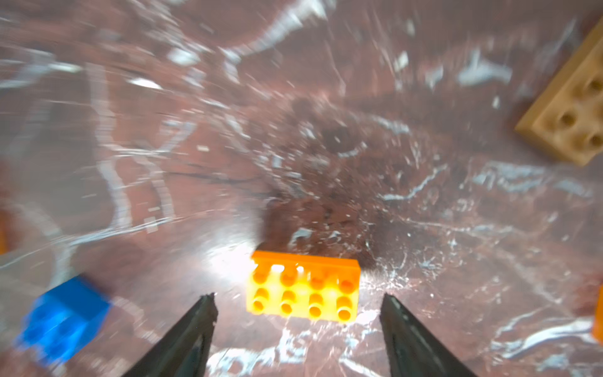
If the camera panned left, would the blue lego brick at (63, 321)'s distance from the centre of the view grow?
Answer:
no
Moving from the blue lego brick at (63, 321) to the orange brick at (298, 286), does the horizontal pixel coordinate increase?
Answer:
yes
